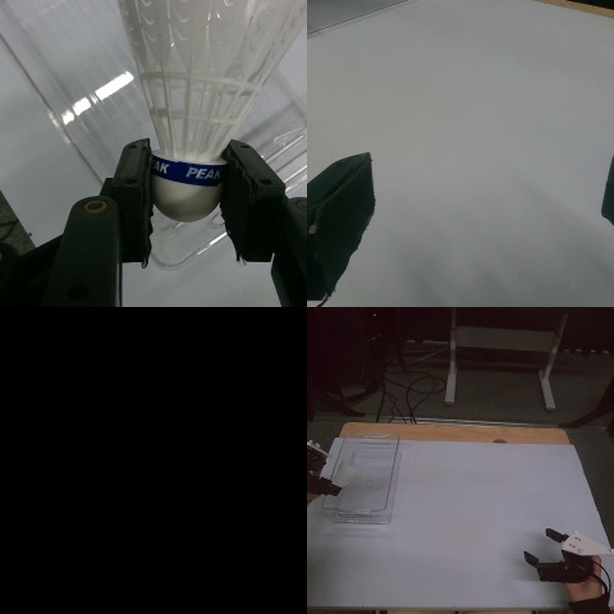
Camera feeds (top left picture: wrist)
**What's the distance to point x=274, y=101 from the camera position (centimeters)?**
approx. 21.7 cm

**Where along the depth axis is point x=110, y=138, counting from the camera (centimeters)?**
approx. 21.4 cm

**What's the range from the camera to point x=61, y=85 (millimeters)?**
approx. 217 mm

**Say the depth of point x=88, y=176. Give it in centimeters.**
approx. 21.2 cm

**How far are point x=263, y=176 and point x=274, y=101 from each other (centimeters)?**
approx. 15.9 cm

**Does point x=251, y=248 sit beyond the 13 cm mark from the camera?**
no

